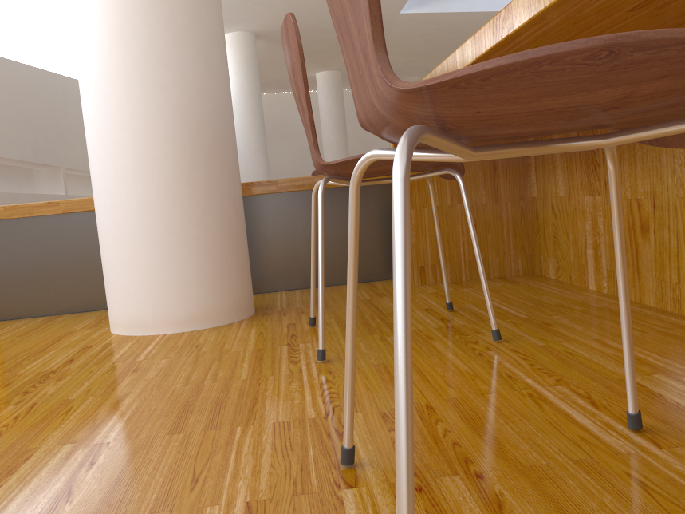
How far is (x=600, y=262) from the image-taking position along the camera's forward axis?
75.3 inches

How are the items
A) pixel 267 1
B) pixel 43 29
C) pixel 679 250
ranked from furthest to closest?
pixel 267 1
pixel 43 29
pixel 679 250

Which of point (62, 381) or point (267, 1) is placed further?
point (267, 1)

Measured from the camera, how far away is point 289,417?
107 cm

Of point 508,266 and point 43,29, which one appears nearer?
point 508,266

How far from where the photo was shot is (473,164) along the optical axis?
2.39 metres

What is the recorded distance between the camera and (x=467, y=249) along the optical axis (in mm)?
2410

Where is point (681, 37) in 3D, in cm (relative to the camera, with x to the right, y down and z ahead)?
(21, -14, 44)

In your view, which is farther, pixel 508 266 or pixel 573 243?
pixel 508 266

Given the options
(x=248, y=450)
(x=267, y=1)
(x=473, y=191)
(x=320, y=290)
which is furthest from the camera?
(x=267, y=1)

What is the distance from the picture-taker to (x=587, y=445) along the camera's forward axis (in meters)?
0.85

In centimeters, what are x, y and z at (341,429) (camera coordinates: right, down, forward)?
(0, 24, 99)

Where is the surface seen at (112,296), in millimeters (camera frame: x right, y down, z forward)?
(-646, 111, 1982)

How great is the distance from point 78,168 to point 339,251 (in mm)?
5366

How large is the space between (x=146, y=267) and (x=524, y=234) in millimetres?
1267

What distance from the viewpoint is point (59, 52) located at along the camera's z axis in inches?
290

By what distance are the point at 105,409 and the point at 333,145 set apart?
421 inches

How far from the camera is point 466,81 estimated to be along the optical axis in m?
0.46

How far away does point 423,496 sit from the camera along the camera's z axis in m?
0.75

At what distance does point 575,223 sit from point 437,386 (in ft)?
3.53

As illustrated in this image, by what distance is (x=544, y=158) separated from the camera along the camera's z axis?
2241mm

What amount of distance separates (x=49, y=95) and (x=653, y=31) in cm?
683

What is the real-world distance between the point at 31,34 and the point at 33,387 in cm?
605
